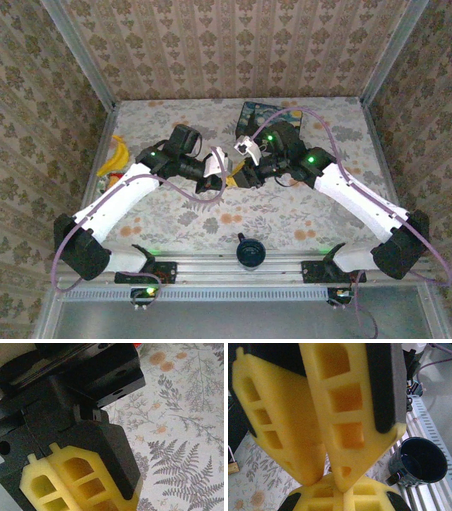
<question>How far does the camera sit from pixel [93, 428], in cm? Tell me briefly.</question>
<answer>About 8.0 cm.</answer>
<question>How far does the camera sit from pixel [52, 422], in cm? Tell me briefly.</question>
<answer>About 8.1 cm.</answer>
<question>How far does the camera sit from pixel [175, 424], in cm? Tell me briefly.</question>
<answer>About 40.0 cm.</answer>
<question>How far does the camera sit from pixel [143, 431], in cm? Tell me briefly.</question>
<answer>About 42.2 cm.</answer>
